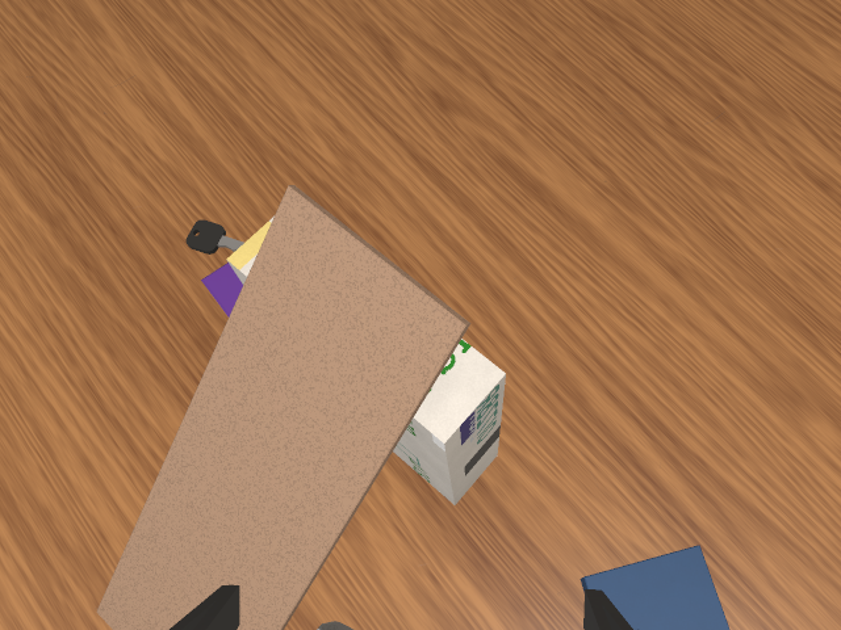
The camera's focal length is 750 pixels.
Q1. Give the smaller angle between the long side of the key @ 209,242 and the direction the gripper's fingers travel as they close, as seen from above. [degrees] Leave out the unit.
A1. 19

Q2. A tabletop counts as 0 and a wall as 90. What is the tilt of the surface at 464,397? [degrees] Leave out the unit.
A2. 0

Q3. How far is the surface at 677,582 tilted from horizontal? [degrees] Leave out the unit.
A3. 0

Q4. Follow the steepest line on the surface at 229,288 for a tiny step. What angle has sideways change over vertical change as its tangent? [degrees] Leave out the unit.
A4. 90

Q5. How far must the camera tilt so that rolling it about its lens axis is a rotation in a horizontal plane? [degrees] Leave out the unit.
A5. 24

